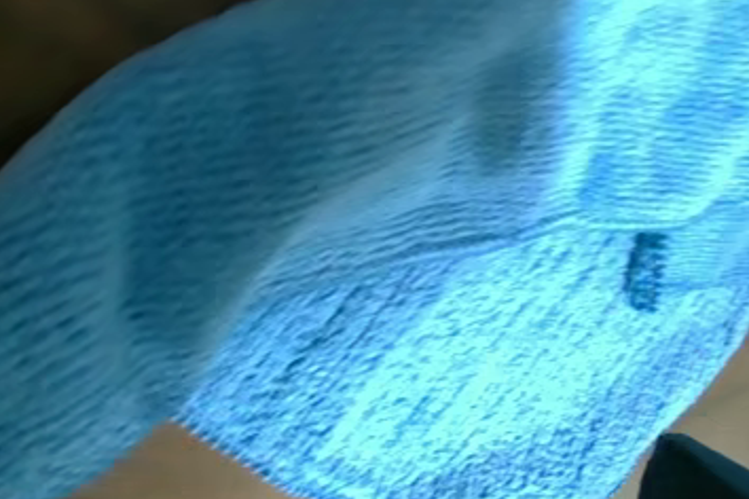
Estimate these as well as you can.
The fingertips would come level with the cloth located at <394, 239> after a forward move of 3.7 centimeters.
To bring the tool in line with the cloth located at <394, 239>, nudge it right.
